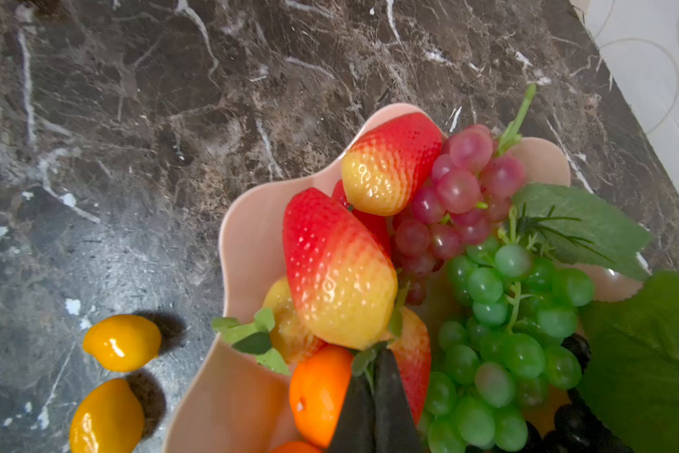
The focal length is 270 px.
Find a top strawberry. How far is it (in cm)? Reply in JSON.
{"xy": [386, 167], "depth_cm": 12.5}
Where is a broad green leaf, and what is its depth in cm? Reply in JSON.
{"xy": [668, 379], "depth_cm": 10.8}
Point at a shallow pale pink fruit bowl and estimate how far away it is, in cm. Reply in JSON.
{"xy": [233, 416], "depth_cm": 12.3}
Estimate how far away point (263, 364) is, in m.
0.117
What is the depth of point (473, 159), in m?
0.115
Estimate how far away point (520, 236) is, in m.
0.154
